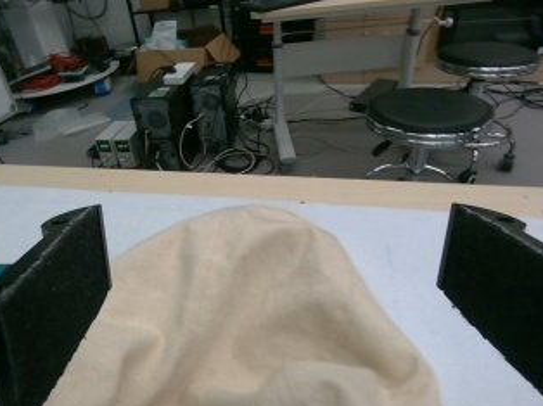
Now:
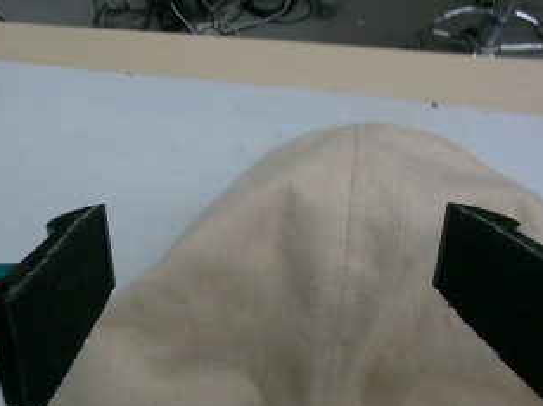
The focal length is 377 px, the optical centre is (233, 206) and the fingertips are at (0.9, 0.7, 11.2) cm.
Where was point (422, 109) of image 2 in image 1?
[294, 205]
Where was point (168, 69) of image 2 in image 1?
[138, 189]
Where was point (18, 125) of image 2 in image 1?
[29, 222]
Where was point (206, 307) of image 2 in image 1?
[134, 284]
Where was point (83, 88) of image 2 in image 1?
[78, 201]
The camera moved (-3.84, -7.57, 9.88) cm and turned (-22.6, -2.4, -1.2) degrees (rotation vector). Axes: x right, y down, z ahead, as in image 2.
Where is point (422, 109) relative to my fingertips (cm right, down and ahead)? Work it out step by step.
Match in image 1: (294, 205)
Lens distortion: small
With the camera's turn undone = (294, 205) rotated by (22.6, 2.4, 1.2) degrees = (318, 49)
Parallax in x = 318 - 422 = -104 px
Pixels from centre = 318 - 233 = 85 px
Depth = (focal length * move right - pixels from centre * move ahead) / parallax = (377 * (-3.84) - 85 * 9.88) / (-104) = (-1447.68 - 839.8) / (-104) = -2287.48 / (-104) = 22.0 cm
Right of the camera = (x - centre x) * depth / focal length = (422 - 233) * 22.0 / 377 = 11.0 cm
Down from the camera = (y - centre y) * depth / focal length = (109 - 206) * 22.0 / 377 = -5.7 cm
From the fingertips = (right, down, depth) - fingertips = (11.0, -5.7, 22.0) - (0.9, 0.7, 11.2) = (10.1, -6.4, 10.8) cm
Would closing now pinch that exact spot? no
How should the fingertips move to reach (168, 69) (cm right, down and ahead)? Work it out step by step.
Match in image 1: (138, 189)
Lens distortion: small
With the camera's turn undone = (138, 189) rotated by (22.6, 2.4, 1.2) degrees = (148, 28)
Parallax in y = 28 - 69 = -41 px
Pixels from centre = 28 - 206 = -178 px
Depth = (focal length * move down - pixels from centre * move ahead) / parallax = (377 * (-7.57) - (-178) * 9.88) / (-41) = (-2853.89 - (-1758.64)) / (-41) = -1095.25 / (-41) = 26.7 cm
Right of the camera = (x - centre x) * depth / focal length = (168 - 233) * 26.7 / 377 = -4.6 cm
Down from the camera = (y - centre y) * depth / focal length = (69 - 206) * 26.7 / 377 = -9.7 cm
From the fingertips = (right, down, depth) - fingertips = (-4.6, -9.7, 26.7) - (0.9, 0.7, 11.2) = (-5.5, -10.4, 15.5) cm
Would closing now pinch that exact spot? no
